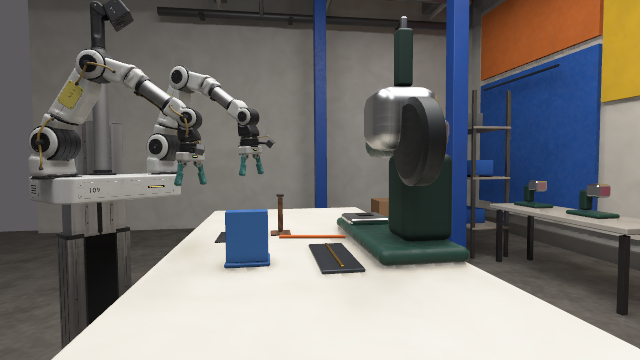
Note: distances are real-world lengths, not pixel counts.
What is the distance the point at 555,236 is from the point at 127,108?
695.4 cm

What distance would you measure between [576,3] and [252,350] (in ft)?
18.770

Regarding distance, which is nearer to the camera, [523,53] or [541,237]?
[541,237]

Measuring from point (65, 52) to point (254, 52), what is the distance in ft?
10.251

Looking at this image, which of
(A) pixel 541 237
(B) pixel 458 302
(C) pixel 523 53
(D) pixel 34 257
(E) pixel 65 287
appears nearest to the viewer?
(B) pixel 458 302

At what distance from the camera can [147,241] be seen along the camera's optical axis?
17.374ft

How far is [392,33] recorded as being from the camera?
6724mm

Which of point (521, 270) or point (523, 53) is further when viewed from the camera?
point (523, 53)

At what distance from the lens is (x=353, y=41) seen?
6.622m

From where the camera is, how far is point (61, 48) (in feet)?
19.376

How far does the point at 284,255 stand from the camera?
122.4 cm

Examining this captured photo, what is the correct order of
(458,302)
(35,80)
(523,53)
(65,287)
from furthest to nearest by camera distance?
(35,80)
(523,53)
(65,287)
(458,302)

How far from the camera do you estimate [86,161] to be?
4.266 feet

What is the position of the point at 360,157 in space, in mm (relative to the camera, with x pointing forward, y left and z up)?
(6746, -775, 430)

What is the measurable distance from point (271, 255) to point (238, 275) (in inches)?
8.89

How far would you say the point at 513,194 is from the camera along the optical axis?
5673mm

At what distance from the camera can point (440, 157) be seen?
927 millimetres

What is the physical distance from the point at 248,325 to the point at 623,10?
17.043 ft

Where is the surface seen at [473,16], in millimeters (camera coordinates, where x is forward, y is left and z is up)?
(6917, -3011, 3207)

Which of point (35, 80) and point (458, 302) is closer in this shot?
point (458, 302)

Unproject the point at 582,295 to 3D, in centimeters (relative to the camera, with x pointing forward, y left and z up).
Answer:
(304.5, -226.6, -99.7)

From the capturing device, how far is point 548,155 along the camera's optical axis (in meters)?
4.955

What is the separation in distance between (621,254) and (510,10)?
14.936 feet
